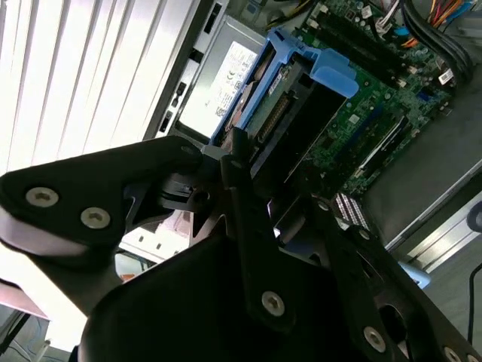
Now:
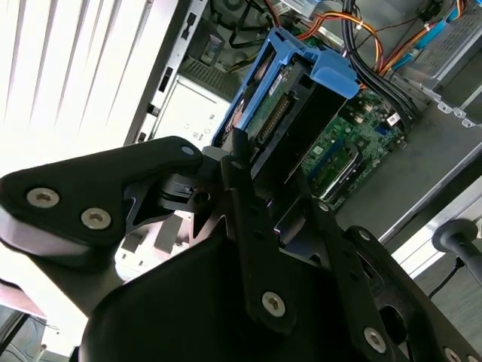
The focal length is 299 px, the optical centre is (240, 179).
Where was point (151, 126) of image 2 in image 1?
[192, 75]
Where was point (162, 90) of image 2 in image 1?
[207, 31]
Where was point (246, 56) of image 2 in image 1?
[283, 13]
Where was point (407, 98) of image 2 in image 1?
[464, 52]
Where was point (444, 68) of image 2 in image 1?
out of view
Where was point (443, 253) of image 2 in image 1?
[478, 233]
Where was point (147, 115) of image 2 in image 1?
[189, 61]
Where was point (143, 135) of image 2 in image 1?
[183, 85]
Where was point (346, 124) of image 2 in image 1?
[386, 89]
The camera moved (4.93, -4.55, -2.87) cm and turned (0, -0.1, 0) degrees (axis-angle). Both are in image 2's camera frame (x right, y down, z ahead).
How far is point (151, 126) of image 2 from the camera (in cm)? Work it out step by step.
Same point in image 1: (192, 75)
Lens distortion: small
Without the rotation = (192, 75) rotated by (0, 0.1, 0) degrees = (193, 75)
Parallax in y = 75 − 126 = -51 px
Pixels from centre = 75 − 179 = -104 px
Depth = (focal length × move down − pixels from centre × move ahead) ÷ parallax = (299 × (-4.55) − (-104) × (-2.87)) ÷ (-51) = (-1360.45 − 298.48) ÷ (-51) = -1658.93 ÷ (-51) = 32.5 cm
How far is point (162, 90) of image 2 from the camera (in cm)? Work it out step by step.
Same point in image 1: (207, 31)
Lens distortion: small
Without the rotation = (207, 31) rotated by (0, 0.1, 0) degrees = (208, 31)
Parallax in y = 31 − 90 = -59 px
Pixels from centre = 31 − 179 = -148 px
Depth = (focal length × move down − pixels from centre × move ahead) ÷ parallax = (299 × (-4.55) − (-148) × (-2.87)) ÷ (-59) = (-1360.45 − 424.76) ÷ (-59) = -1785.21 ÷ (-59) = 30.3 cm
